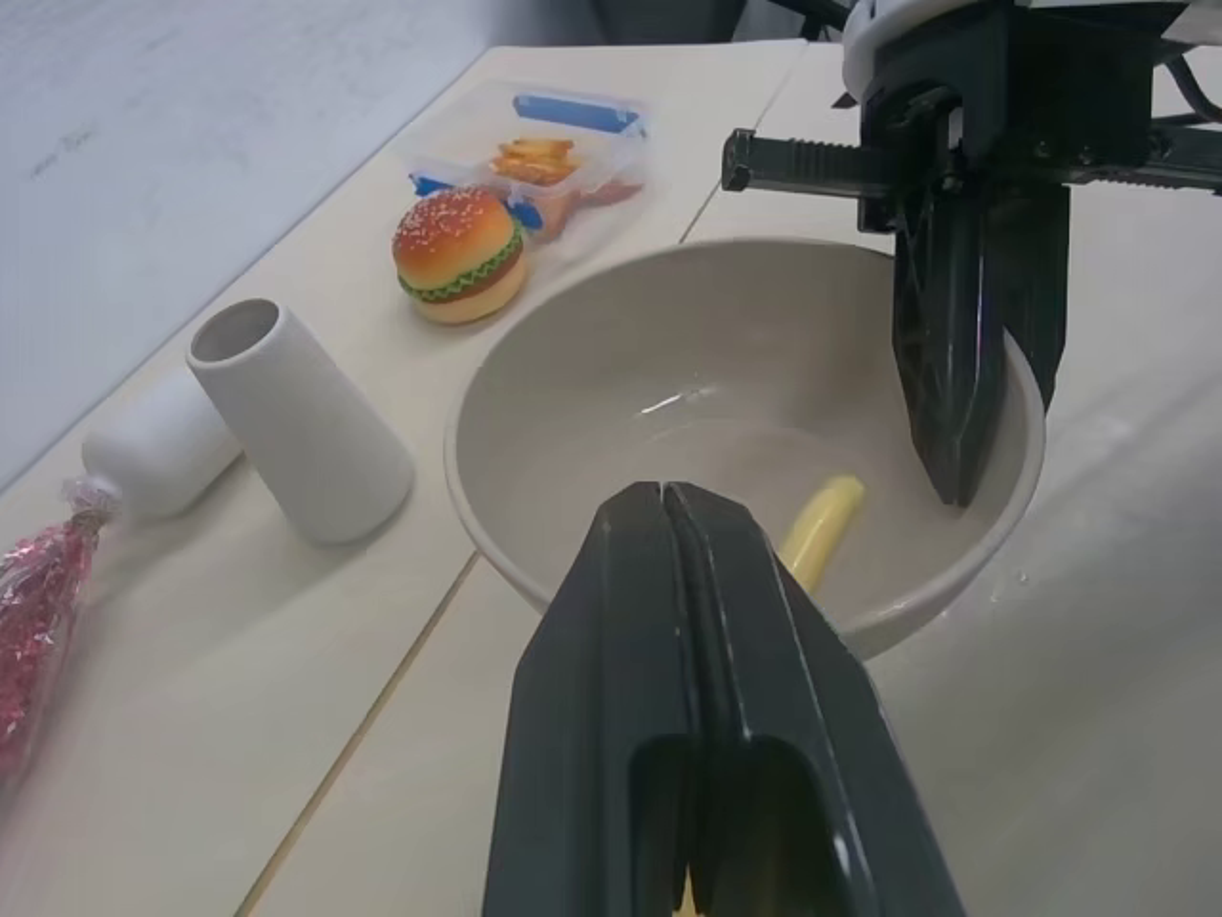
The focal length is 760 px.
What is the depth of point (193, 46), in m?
0.610
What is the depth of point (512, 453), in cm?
20.7
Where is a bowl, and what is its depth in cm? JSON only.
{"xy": [728, 367], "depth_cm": 23.7}
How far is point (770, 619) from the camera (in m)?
0.064
